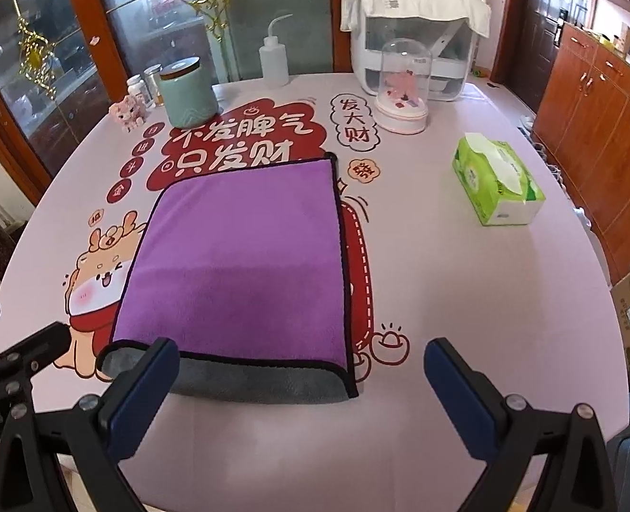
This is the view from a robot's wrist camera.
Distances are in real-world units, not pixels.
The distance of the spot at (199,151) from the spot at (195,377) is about 404 millimeters.
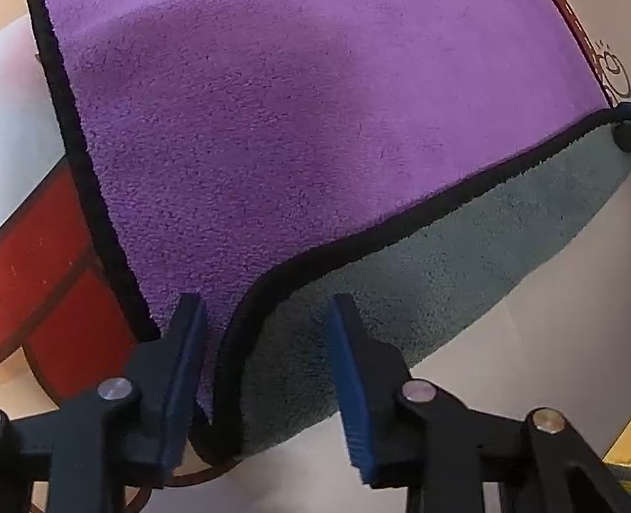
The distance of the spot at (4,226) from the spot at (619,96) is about 358 millimeters.
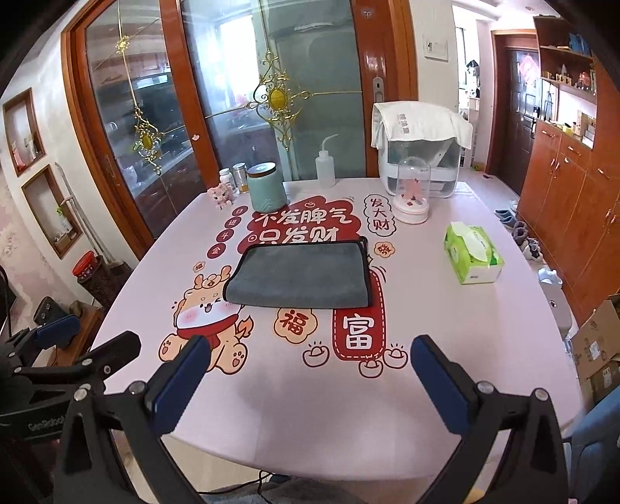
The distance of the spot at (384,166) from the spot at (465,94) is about 2903 millimeters.
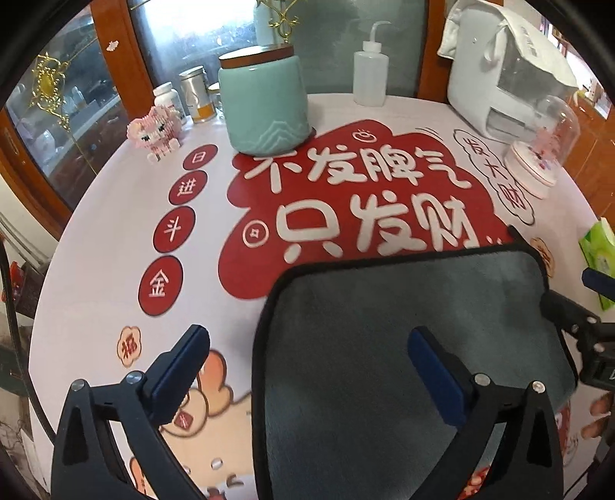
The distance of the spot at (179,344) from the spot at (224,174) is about 238 millimeters.
